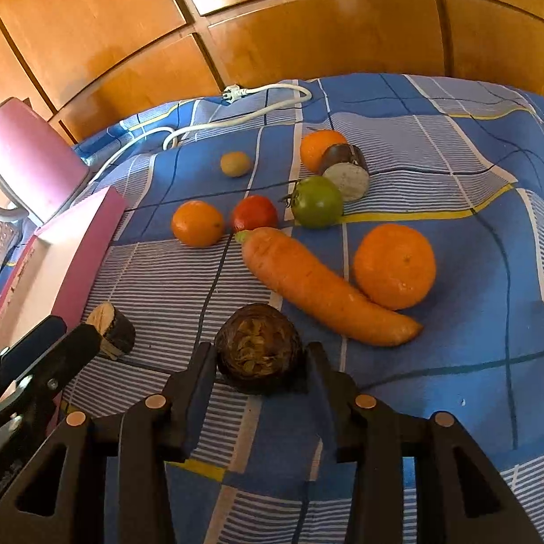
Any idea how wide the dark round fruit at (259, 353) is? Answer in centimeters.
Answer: 3.7 cm
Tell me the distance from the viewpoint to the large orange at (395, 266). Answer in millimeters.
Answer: 108 mm
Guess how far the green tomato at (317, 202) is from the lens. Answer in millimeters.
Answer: 156 mm
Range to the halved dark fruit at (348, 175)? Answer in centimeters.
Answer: 15.8 cm
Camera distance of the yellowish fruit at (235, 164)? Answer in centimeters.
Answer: 22.9 cm
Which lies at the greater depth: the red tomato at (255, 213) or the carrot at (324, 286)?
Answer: the red tomato
